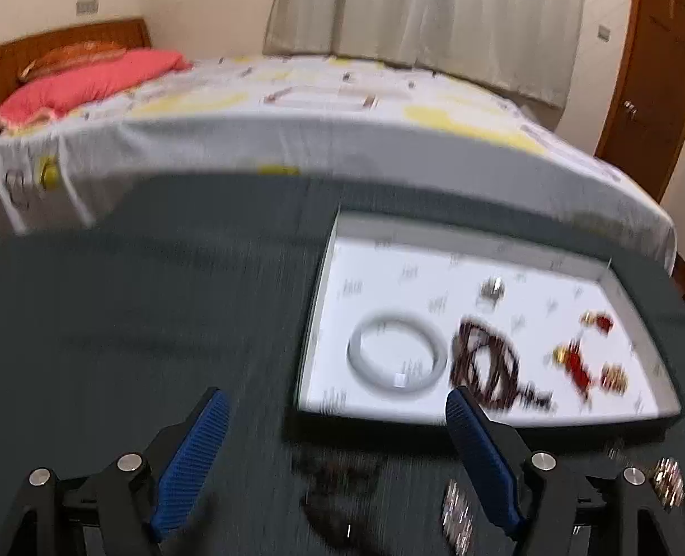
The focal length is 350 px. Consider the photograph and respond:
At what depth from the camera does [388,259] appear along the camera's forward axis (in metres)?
0.324

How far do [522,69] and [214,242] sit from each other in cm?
189.9

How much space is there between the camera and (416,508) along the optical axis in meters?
0.156

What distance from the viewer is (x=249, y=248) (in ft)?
1.042

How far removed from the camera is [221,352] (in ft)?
0.741

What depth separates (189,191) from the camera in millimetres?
448

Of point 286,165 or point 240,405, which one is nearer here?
point 240,405

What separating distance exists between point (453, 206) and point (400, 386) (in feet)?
1.096

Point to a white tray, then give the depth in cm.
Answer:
[550, 311], 29.1 cm

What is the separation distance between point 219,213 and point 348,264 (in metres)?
0.181

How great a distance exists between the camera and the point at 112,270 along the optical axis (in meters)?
0.276

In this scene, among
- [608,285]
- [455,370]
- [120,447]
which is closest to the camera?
[120,447]

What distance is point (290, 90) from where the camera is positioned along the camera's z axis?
706 millimetres

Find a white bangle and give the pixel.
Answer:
[397,357]

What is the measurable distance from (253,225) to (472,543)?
0.347m

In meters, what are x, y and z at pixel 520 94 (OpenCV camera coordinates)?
(0.999, -1.053, 1.562)

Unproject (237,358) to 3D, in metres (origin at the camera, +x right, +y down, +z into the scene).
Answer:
(-0.072, 0.054, 0.224)

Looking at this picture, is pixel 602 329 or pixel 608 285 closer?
pixel 602 329

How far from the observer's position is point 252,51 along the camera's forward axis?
160.0cm

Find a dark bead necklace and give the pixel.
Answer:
[489,371]
